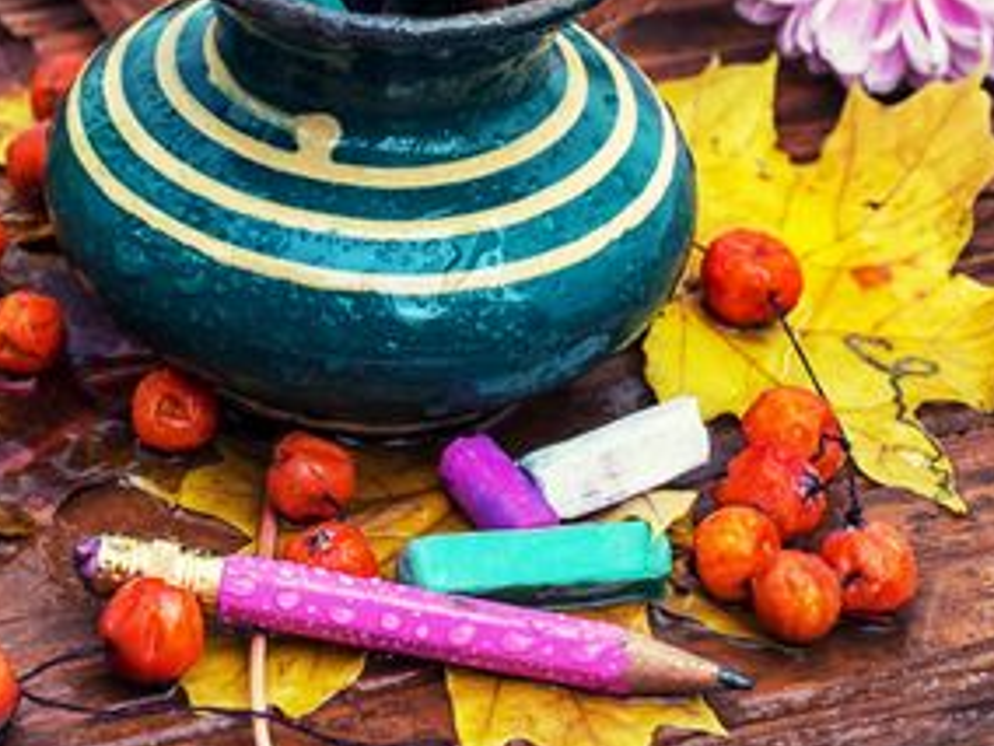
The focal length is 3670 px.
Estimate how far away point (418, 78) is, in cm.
59.1
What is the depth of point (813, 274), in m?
0.675
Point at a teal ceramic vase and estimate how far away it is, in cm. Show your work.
Pixel: (383, 169)
Opposite edges: (68, 253), (656, 99)
Apparent span = √((656 − 68)² + (253 − 99)²) = 608 px
Real span ≈ 9.9 cm
Distance = focal length × real span ÷ apparent span = 3670 × 9.9 ÷ 608 = 59.8 cm
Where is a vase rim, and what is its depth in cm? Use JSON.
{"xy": [421, 26], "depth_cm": 56.6}
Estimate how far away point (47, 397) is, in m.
0.628
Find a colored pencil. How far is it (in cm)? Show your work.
Pixel: (411, 621)
Opposite edges: (82, 551), (747, 684)
Apparent span = √((747 − 82)² + (684 − 551)²) = 678 px
Real span ≈ 10.7 cm
Distance = focal length × real span ÷ apparent span = 3670 × 10.7 ÷ 678 = 57.9 cm
